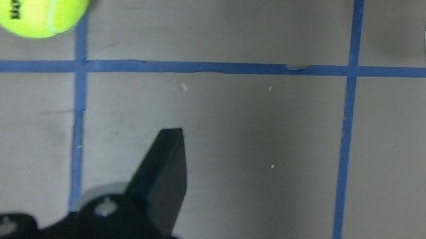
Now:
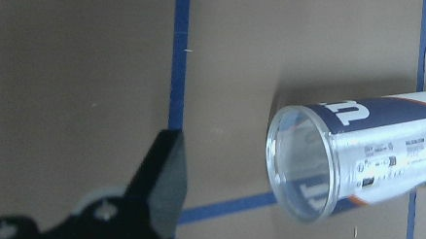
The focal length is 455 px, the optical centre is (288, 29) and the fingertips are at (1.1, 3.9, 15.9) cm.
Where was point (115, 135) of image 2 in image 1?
[318, 7]
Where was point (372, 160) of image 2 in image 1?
out of view
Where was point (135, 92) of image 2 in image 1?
out of view
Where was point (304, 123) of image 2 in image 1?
out of view
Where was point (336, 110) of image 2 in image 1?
out of view
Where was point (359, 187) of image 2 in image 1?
out of view
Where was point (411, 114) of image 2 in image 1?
out of view
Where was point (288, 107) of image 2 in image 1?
out of view
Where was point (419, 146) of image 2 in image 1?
out of view
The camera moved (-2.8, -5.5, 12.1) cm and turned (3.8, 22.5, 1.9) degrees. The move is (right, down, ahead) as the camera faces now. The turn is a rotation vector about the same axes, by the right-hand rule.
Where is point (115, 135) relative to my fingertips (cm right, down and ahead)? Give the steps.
Same point in image 1: (318, 7)
Lens distortion: small
With the camera's turn undone = (318, 7) rotated by (-3.8, -22.5, -1.9) degrees = (133, 39)
Shift in y = 39 - 135 = -96 px
Pixels from centre = 39 - 29 = 10 px
Depth = (focal length * move down - pixels from centre * move ahead) / shift = (455 * (-5.5) - 10 * 12.1) / (-96) = (-2502.5 - 121) / (-96) = -2623.5 / (-96) = 27.3 cm
Right of the camera = (x - centre x) * depth / focal length = (115 - 288) * 27.3 / 455 = -10.4 cm
Down from the camera = (y - centre y) * depth / focal length = (135 - 29) * 27.3 / 455 = 6.4 cm
Offset = (right, down, depth) - fingertips = (-10.4, 6.4, 27.3) - (1.1, 3.9, 15.9) = (-11.5, 2.5, 11.4) cm
Would closing now pinch that exact spot? no
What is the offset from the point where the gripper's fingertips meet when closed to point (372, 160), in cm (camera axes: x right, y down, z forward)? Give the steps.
Same point in image 1: out of view, so can't triangulate
Depth ≈ 29.5 cm
Right of the camera = (x - centre x) * depth / focal length = (372 - 288) * 29.5 / 455 = 5.4 cm
Down from the camera = (y - centre y) * depth / focal length = (160 - 29) * 29.5 / 455 = 8.5 cm
Offset = (right, down, depth) - fingertips = (5.4, 8.5, 29.5) - (1.1, 3.9, 15.9) = (4.3, 4.6, 13.6) cm
Would closing now pinch that exact spot? no
